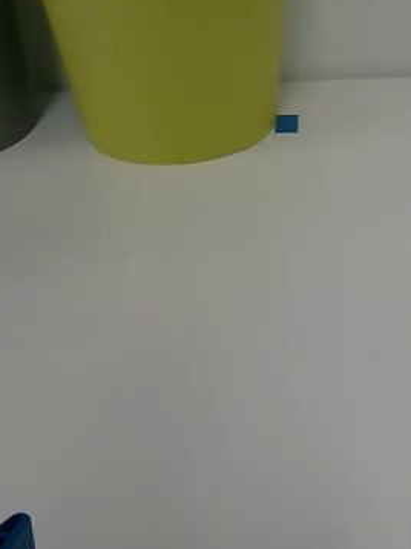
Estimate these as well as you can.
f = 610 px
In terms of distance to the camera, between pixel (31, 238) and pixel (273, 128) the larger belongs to pixel (273, 128).
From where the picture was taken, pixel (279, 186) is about 16.9 inches away.
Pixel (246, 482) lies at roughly 8.9 inches from the camera.
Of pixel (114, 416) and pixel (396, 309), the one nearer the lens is pixel (114, 416).
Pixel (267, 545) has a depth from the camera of 8.0 inches.
